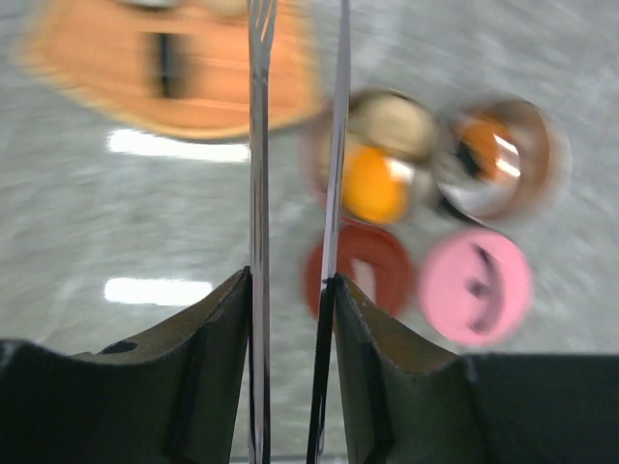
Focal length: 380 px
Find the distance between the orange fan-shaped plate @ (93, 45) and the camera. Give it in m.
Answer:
Approximately 0.312 metres
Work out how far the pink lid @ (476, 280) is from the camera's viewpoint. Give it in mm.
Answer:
Approximately 395 millimetres
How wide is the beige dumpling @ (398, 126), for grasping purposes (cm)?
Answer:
Approximately 4.0 centimetres
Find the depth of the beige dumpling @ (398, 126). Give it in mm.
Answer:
Approximately 296 millimetres
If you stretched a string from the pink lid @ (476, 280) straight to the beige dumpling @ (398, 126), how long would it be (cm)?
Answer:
Approximately 19.6 centimetres
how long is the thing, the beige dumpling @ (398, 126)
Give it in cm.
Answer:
Approximately 6.6 centimetres
